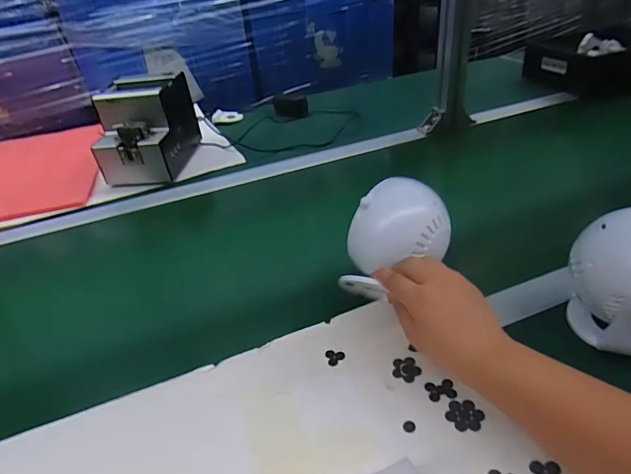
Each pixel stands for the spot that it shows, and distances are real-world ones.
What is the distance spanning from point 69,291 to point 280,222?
59.8 cm

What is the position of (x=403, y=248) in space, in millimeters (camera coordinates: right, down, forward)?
(84, 11, 410)

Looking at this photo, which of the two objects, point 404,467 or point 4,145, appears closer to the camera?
point 404,467

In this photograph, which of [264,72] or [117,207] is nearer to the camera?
[117,207]

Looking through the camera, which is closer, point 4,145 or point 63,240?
point 4,145

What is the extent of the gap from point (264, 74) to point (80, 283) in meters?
0.754

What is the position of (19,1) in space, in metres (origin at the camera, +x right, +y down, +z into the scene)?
(-0.613, -0.487, 0.891)

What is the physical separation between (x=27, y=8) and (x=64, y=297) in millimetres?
690

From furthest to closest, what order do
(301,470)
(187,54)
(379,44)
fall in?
(379,44) → (187,54) → (301,470)

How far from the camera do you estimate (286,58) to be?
116.7 centimetres

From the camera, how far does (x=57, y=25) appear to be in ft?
3.098

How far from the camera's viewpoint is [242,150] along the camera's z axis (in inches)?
33.18

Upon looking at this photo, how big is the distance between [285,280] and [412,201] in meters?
0.925

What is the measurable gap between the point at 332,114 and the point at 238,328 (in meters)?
0.700

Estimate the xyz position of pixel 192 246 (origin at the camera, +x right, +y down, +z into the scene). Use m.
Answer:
(-0.359, 0.028, 1.260)

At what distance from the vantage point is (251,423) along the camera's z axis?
0.369 m

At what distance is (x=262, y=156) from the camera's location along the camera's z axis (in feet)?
2.746

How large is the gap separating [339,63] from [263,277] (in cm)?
65.7

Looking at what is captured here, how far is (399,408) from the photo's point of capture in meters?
0.371

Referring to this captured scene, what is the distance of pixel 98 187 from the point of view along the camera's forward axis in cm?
77.8

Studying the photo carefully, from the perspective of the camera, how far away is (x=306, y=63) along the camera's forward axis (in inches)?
47.24

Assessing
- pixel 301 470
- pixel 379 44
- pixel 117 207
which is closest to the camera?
pixel 301 470

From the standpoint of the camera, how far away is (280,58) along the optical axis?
3.812ft
